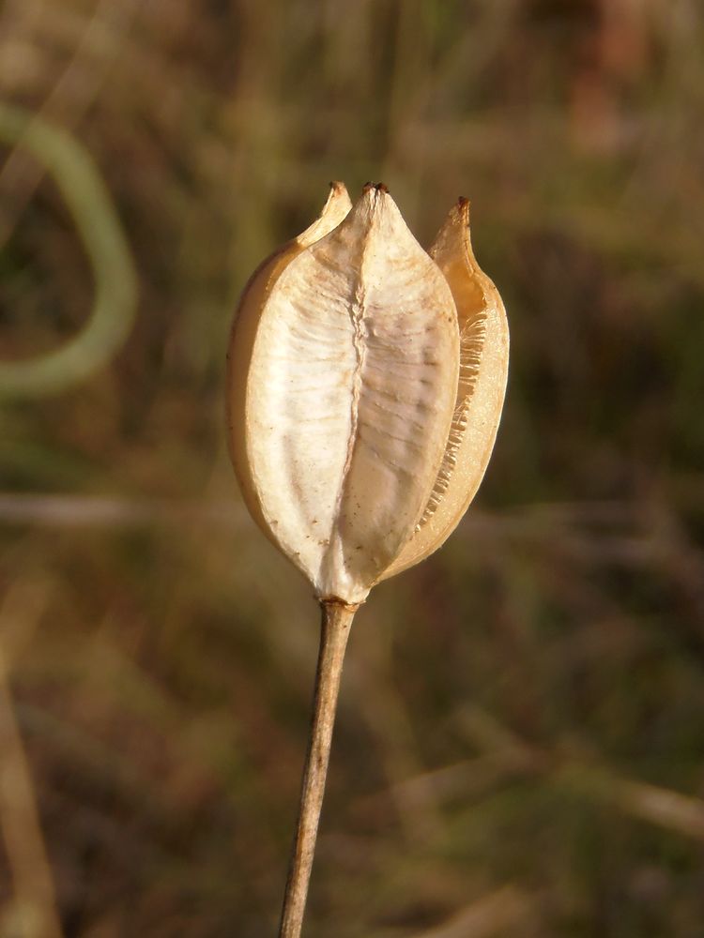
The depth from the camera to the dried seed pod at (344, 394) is 6.1 inches.
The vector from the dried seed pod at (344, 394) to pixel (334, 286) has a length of 0.4 inches.
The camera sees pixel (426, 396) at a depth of 5.8 inches.
